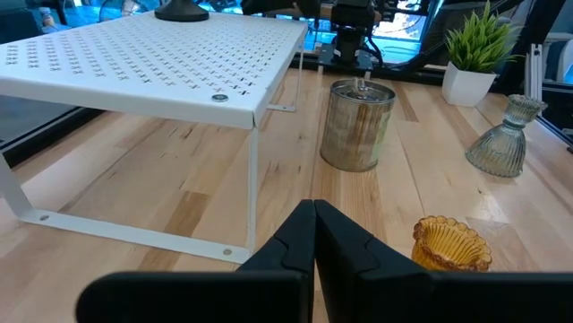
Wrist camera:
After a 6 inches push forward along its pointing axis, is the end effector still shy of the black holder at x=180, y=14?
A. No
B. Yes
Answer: B
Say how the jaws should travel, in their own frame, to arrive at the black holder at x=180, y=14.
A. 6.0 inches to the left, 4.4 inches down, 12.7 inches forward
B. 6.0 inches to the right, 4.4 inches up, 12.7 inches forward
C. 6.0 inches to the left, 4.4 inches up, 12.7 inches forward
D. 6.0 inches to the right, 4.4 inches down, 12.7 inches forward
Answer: C
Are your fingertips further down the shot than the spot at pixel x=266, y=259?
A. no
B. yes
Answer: A
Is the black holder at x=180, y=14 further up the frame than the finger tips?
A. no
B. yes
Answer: B
